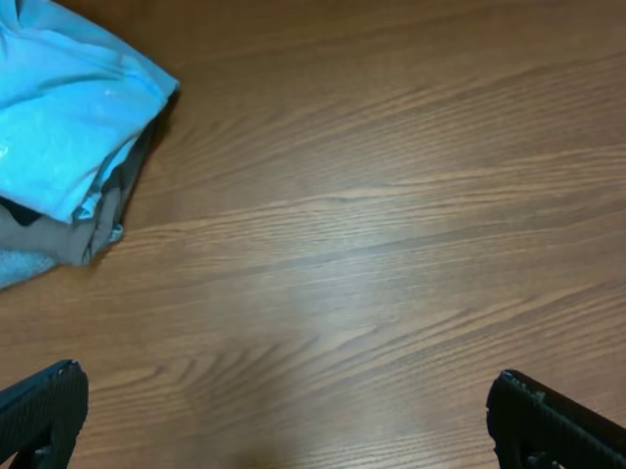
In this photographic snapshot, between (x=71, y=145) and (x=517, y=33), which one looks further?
(x=517, y=33)

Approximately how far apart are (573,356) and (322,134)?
386 mm

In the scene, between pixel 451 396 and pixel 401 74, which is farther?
pixel 401 74

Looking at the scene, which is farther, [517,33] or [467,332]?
[517,33]

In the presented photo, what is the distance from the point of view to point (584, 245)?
1.688ft

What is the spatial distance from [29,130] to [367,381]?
1.396 feet

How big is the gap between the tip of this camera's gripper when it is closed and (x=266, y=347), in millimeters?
396

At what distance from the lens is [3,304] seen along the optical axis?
47.4cm

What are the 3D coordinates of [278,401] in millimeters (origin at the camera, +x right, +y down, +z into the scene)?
(-39, 185, 466)

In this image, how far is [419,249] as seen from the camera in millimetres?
506

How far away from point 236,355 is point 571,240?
416 millimetres

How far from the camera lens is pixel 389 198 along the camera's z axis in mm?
518

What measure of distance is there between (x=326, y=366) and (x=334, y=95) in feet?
1.092

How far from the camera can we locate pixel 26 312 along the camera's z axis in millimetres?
474

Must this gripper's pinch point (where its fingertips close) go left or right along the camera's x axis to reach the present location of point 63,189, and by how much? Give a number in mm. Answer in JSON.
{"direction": "left", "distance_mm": 229}

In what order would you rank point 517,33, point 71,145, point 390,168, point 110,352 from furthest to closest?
point 517,33 > point 390,168 > point 110,352 > point 71,145

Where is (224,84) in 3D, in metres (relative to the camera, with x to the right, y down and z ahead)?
(-0.114, -0.194, 0.541)

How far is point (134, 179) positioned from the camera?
511 mm

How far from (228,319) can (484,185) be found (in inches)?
13.62

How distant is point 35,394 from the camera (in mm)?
74

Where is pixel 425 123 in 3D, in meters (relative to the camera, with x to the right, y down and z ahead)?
(0.141, -0.140, 0.540)

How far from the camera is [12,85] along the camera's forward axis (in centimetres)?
37.4

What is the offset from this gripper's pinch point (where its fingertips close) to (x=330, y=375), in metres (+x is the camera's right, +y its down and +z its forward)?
(0.025, 0.124, 0.378)

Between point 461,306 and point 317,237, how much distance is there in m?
0.183

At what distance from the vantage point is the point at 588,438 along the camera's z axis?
67 millimetres

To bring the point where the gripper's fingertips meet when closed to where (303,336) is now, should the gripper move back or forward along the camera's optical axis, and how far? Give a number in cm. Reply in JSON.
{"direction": "forward", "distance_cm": 38.6}

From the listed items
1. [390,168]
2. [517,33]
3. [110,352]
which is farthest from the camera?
[517,33]
